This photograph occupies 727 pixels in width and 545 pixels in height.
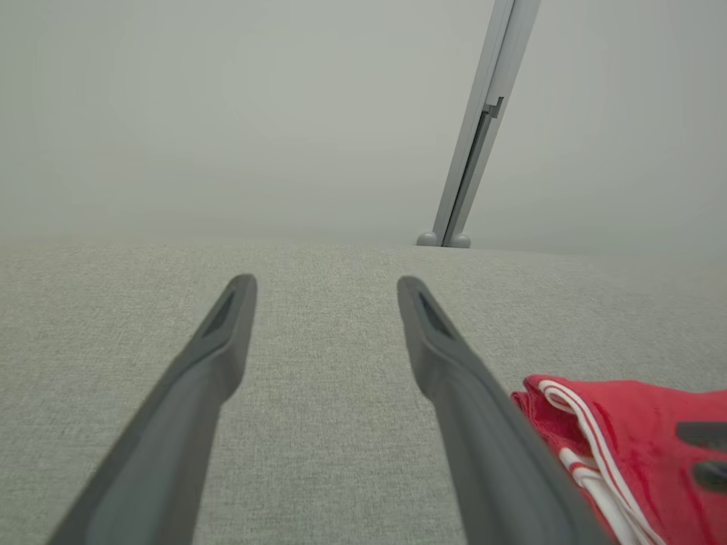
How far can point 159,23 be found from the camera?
512mm

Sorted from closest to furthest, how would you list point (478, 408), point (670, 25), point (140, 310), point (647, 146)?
point (478, 408) → point (140, 310) → point (670, 25) → point (647, 146)

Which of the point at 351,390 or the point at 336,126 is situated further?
the point at 336,126

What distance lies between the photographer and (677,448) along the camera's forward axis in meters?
0.208

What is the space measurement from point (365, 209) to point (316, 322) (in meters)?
0.458

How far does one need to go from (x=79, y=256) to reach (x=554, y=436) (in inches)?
16.85

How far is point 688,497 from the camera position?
7.49 inches

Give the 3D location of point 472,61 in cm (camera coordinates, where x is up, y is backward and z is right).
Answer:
(34.1, -59.6, 17.5)

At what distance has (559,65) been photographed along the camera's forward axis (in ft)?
2.015

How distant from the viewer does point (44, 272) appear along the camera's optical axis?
319mm

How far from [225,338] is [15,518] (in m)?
0.185

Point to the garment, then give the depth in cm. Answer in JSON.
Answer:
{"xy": [642, 439], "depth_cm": 21.0}

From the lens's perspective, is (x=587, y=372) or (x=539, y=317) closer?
(x=587, y=372)

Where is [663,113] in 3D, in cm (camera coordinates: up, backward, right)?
(28.8, -68.1, 54.3)

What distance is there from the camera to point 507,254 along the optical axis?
0.466 meters

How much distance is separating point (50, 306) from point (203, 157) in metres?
0.425

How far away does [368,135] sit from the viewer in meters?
0.643

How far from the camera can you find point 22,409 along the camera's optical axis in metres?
0.200
